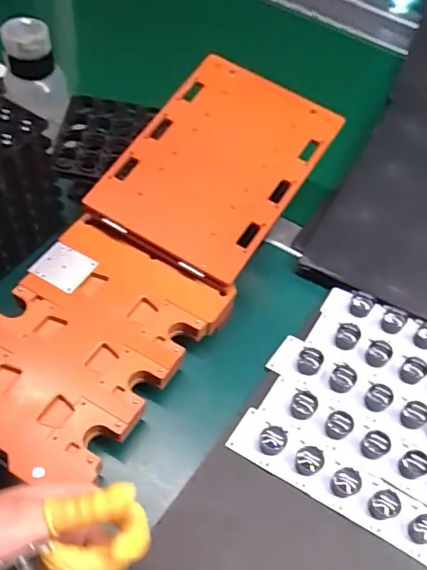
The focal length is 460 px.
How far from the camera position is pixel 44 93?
53.7cm

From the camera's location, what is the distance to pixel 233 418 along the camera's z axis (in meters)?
0.389

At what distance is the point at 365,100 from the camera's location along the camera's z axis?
965 mm

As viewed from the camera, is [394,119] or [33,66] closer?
[33,66]

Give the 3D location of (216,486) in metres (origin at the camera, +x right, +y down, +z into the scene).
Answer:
(0.003, 0.163, 0.345)

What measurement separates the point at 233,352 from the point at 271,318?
0.180 feet

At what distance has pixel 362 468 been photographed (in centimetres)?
36.5

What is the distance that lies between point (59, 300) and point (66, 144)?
179mm

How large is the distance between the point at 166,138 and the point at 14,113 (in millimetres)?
141

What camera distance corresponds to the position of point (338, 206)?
0.561m

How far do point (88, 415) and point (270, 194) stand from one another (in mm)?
272

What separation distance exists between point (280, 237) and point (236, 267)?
0.115m

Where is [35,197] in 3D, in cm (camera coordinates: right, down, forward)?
(-17.1, -7.4, 47.6)

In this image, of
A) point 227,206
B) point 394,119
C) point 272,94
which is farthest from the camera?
point 394,119

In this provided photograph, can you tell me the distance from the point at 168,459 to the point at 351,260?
306 millimetres

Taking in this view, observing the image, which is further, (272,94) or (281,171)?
(272,94)

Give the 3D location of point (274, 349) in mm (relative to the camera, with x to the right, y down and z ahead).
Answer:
(57, 65, 440)

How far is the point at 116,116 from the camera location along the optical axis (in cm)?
53.8

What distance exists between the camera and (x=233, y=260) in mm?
448

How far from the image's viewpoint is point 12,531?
20.7cm

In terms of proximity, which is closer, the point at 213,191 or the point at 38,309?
the point at 38,309

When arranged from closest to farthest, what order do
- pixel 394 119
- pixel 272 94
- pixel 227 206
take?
pixel 227 206, pixel 272 94, pixel 394 119

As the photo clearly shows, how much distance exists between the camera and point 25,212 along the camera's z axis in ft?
1.547
